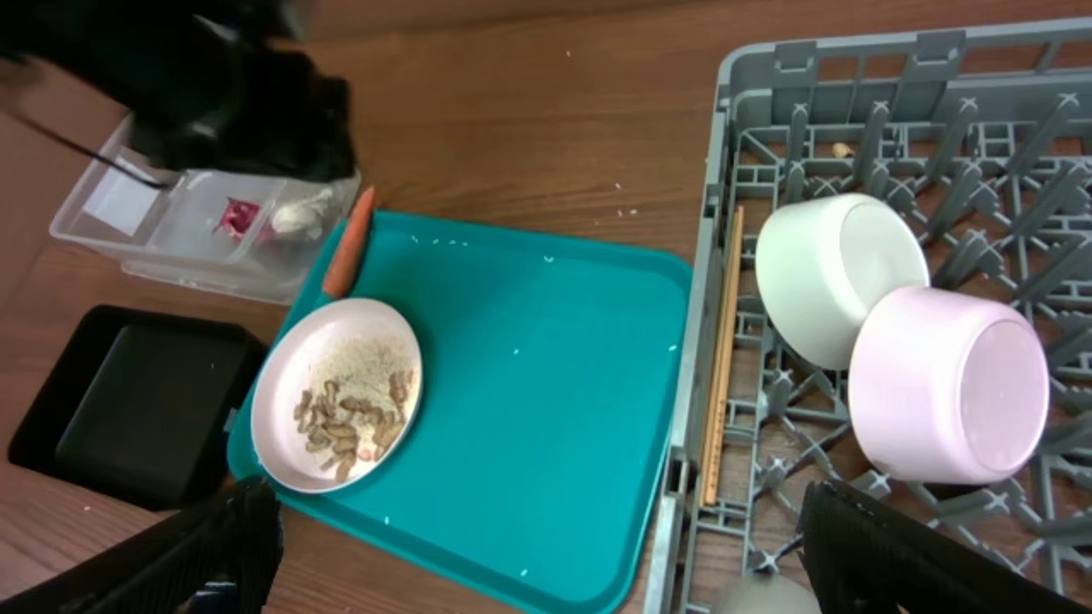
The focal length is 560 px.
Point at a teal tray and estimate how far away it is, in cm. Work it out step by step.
Position in the image: (509, 495)
Opposite edges: (446, 575), (531, 234)
Size in pixels = √((531 - 446)² + (575 - 234)²) = 351 px
Physical size ≈ 30.5 cm
Depth = focal length × physical size / size in pixels = 560 × 30.5 / 351 = 48.7 cm
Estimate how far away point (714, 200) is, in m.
0.399
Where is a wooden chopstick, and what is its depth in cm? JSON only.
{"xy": [729, 295], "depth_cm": 44.0}
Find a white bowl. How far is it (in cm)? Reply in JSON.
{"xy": [840, 254], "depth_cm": 32.4}
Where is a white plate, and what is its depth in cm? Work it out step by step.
Position in the image: (354, 318)
Opposite edges: (282, 484), (391, 309)
Size in pixels = √((391 - 282)² + (484 - 309)²) = 206 px
Physical size ≈ 18.5 cm
Depth = focal length × physical size / size in pixels = 560 × 18.5 / 206 = 50.3 cm
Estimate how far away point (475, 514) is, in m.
0.448
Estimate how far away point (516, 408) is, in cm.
47.5
